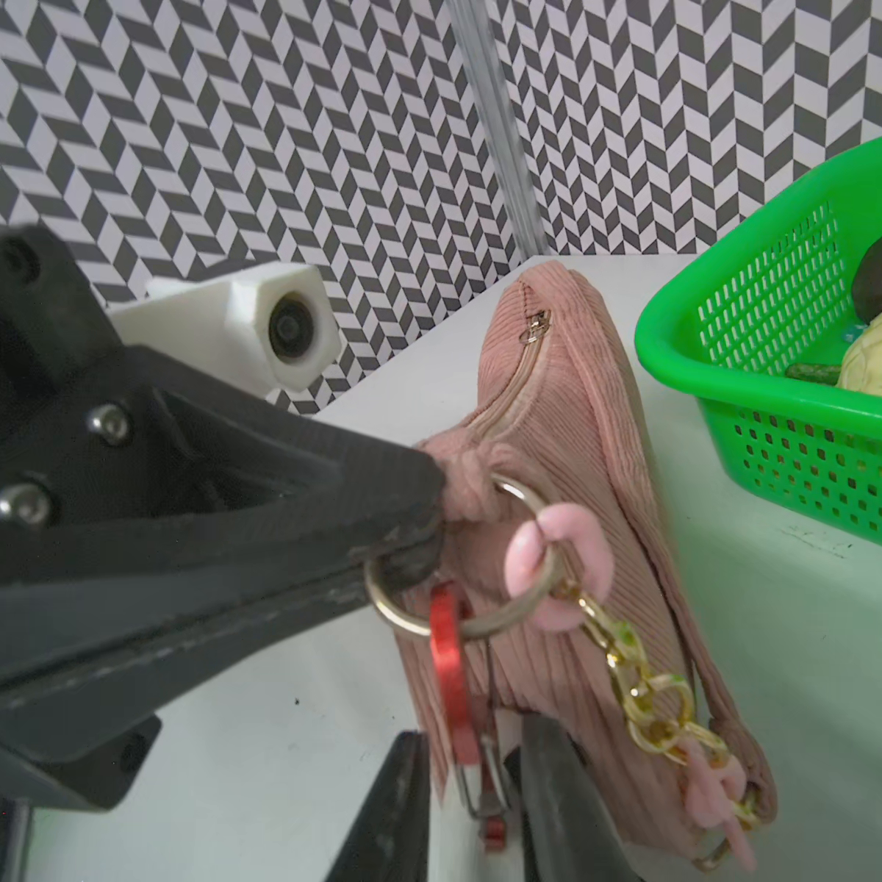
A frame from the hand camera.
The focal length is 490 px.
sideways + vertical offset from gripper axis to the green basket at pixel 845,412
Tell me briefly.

Shift 13.6cm right and 2.5cm up.

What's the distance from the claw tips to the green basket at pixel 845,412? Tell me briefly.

My estimate: 16.8cm.

